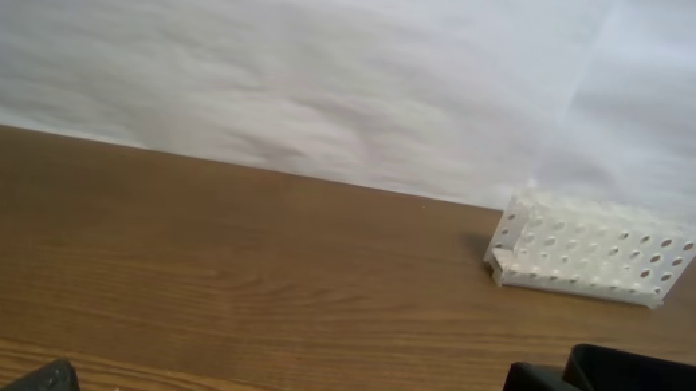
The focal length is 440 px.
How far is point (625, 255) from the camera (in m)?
0.442
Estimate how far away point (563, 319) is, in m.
0.428
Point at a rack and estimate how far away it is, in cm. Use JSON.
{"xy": [593, 248], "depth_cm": 44.2}
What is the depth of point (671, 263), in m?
0.441
